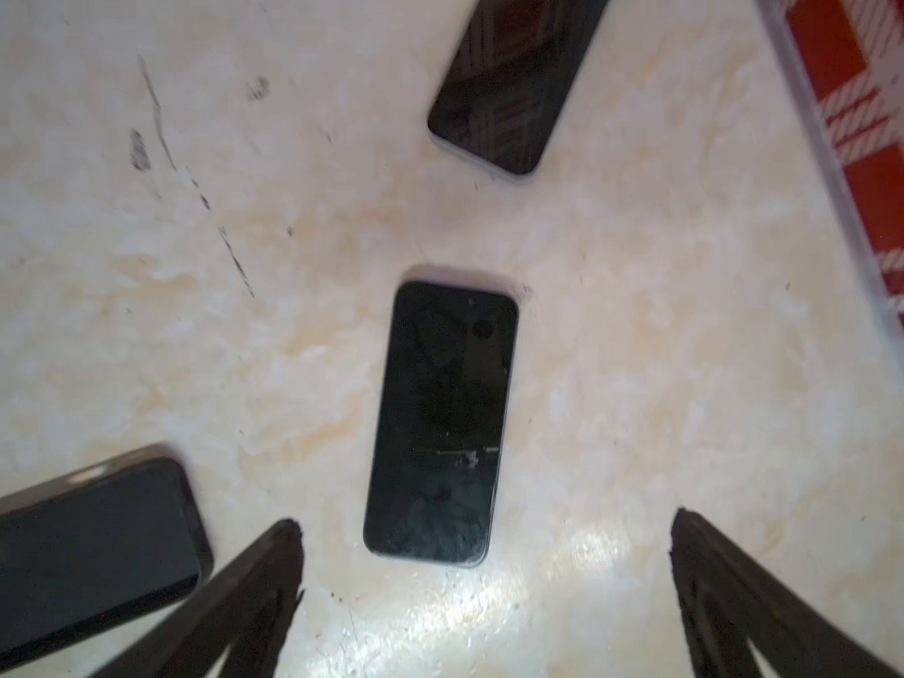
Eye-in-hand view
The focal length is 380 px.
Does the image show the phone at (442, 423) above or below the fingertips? Above
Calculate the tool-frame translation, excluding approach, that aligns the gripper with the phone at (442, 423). Left by 2.3 cm; down by 5.4 cm
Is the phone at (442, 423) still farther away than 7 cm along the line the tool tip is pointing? Yes
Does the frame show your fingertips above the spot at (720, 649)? Yes
